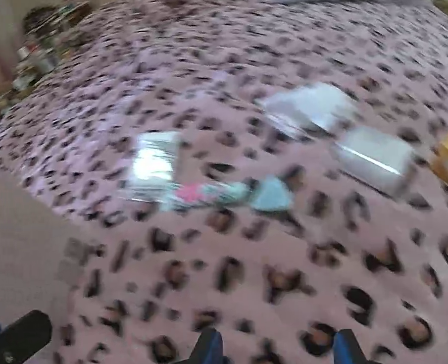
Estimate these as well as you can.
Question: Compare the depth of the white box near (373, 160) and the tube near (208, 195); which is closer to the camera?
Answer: The white box

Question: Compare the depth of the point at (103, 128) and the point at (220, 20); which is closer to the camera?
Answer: The point at (103, 128)

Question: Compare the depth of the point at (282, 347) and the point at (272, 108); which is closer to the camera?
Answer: The point at (282, 347)

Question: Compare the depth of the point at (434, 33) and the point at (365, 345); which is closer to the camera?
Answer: The point at (365, 345)

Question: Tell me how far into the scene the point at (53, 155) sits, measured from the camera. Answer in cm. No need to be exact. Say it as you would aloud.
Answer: Sixty centimetres

